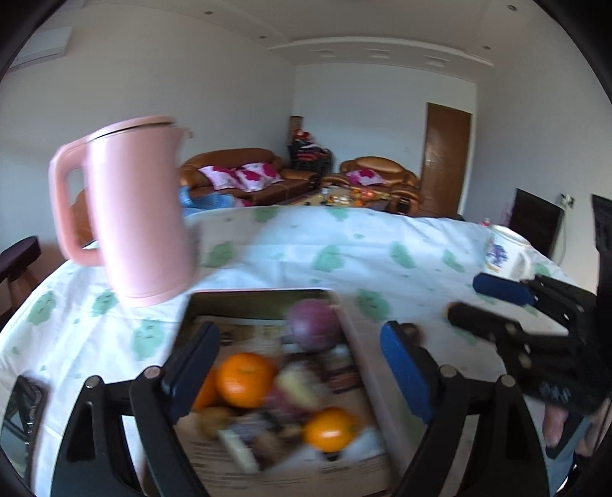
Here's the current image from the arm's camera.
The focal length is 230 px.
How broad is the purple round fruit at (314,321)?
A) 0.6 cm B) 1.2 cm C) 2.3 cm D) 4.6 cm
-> D
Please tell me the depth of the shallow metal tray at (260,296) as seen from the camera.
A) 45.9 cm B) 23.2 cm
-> B
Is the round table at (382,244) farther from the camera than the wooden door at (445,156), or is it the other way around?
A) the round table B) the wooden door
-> B
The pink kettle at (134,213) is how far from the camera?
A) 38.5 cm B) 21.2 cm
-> B
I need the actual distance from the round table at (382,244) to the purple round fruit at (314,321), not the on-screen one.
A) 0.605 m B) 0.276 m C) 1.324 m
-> B
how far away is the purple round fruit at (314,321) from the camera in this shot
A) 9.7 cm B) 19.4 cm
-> B
